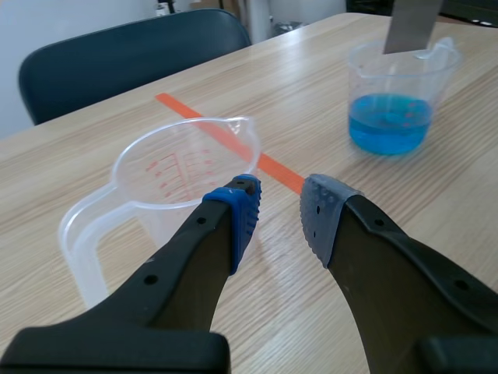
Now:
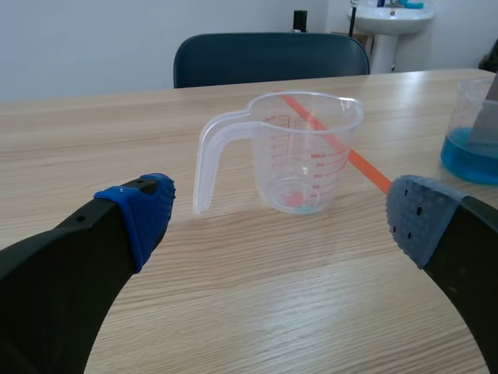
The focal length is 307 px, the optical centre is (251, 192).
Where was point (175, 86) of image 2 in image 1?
[35, 122]
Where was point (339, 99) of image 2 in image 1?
[227, 121]
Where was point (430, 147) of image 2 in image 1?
[336, 122]
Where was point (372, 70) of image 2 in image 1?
[252, 28]
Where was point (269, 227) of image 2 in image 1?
hidden
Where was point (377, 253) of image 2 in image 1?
[323, 292]
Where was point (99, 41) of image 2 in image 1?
out of view
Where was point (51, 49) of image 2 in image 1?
out of view
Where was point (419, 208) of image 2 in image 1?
on the gripper
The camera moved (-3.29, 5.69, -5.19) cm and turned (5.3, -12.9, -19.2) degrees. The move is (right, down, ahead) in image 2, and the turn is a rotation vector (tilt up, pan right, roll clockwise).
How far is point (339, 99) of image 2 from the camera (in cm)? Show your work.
Match in image 1: (227, 121)
Lens distortion: small
Corrected for the turn = (227, 121) rotated by (-5.3, 12.9, 19.2) degrees = (315, 157)
Shift in y = 157 − 99 = 58 px
Pixels from centre = 157 − 192 = -35 px
Depth = (focal length × move down − pixels from centre × move ahead) / shift = (307 × 5.69 − (-35) × (-5.19)) / 58 = (1746.83 − 181.65) / 58 = 1565.18 / 58 = 27.0 cm
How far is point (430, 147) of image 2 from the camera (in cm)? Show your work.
Match in image 1: (336, 122)
Lens distortion: small
Corrected for the turn = (336, 122) rotated by (-5.3, 12.9, 19.2) degrees = (430, 192)
Shift in y = 192 − 147 = 45 px
Pixels from centre = 192 − 192 = 0 px
Depth = (focal length × move down − pixels from centre × move ahead) / shift = (307 × 5.69 − 0 × (-5.19)) / 45 = (1746.83 − 0) / 45 = 1746.83 / 45 = 38.8 cm
